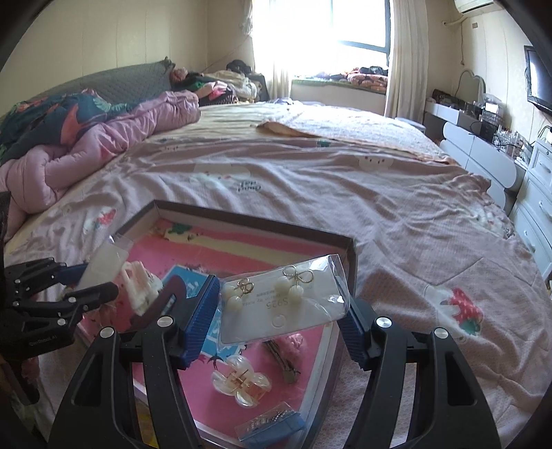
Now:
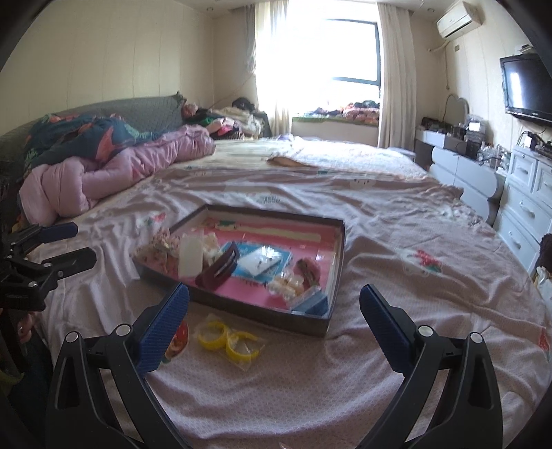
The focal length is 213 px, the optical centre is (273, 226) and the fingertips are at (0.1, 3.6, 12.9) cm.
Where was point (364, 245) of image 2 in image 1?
[384, 287]
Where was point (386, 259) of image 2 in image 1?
[415, 319]
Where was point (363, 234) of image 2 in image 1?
[382, 266]
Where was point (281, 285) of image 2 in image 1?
[230, 386]
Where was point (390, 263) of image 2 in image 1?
[419, 325]
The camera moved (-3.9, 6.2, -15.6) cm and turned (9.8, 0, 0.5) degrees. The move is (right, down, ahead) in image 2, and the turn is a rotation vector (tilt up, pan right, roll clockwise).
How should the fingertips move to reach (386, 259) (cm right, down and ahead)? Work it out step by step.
In image 1: (415, 319)
Lens distortion: too large to triangulate
Estimated depth ~ 29.7 cm
Right of the camera ~ 17.7 cm
Down from the camera ~ 5.1 cm
From the fingertips = (right, down, depth) - fingertips = (17.7, 5.1, 29.7) - (0.1, 3.6, 12.9) = (17.6, 1.5, 16.8) cm
Would the fingertips close on that exact spot? no
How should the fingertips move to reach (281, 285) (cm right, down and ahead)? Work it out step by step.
In image 1: (230, 386)
Lens distortion: too large to triangulate
Estimated depth ~ 25.2 cm
Right of the camera = (x - centre x) * depth / focal length = (281 - 273) * 25.2 / 213 = 0.9 cm
Down from the camera = (y - centre y) * depth / focal length = (285 - 226) * 25.2 / 213 = 7.0 cm
From the fingertips = (right, down, depth) - fingertips = (0.9, 7.0, 25.2) - (0.1, 3.6, 12.9) = (0.8, 3.4, 12.3) cm
Would the fingertips close on that exact spot? no
